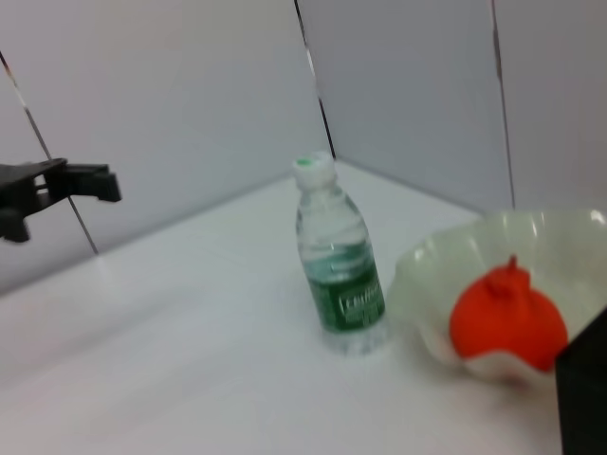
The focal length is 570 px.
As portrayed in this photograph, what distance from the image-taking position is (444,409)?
16.56 inches

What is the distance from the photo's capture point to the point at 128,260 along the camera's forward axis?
78.5cm

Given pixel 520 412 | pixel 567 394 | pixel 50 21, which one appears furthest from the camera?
pixel 50 21

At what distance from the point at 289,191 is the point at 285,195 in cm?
1.2

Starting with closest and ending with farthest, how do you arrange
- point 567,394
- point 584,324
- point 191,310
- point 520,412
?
point 567,394 → point 520,412 → point 584,324 → point 191,310

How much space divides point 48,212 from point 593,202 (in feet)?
2.21

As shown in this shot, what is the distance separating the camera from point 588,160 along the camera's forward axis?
0.50 m

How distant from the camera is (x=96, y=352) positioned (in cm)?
60.2

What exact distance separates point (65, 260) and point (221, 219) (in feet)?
0.75

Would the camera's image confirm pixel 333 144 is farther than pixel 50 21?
Yes

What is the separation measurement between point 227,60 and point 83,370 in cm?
47.0

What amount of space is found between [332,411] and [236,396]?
0.09 m

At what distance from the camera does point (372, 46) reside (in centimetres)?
71.8

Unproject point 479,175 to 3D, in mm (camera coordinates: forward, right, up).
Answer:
(639, 188, 59)

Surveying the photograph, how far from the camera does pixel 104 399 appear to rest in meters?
0.53

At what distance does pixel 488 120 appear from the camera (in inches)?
23.18

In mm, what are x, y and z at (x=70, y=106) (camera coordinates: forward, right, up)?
(768, -317, 162)

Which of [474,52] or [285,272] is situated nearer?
[474,52]

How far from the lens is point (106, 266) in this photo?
2.566 ft

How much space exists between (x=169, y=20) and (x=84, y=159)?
0.22 metres

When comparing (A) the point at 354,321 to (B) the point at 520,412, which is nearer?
(B) the point at 520,412

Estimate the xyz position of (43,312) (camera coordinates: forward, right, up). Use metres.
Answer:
(0.709, -0.326, -0.102)

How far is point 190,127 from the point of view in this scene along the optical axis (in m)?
0.84
